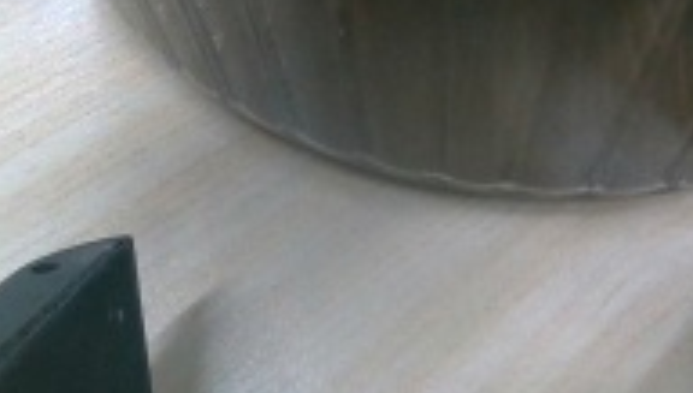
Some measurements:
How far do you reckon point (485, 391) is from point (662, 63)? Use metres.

0.045 metres

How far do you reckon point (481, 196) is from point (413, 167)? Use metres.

0.012 metres

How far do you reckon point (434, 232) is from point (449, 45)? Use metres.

0.035 metres

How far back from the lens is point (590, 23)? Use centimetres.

Somewhere near 7.8 centimetres.

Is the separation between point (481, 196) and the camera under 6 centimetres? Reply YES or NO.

NO

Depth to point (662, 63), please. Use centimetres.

Approximately 8.3 centimetres.

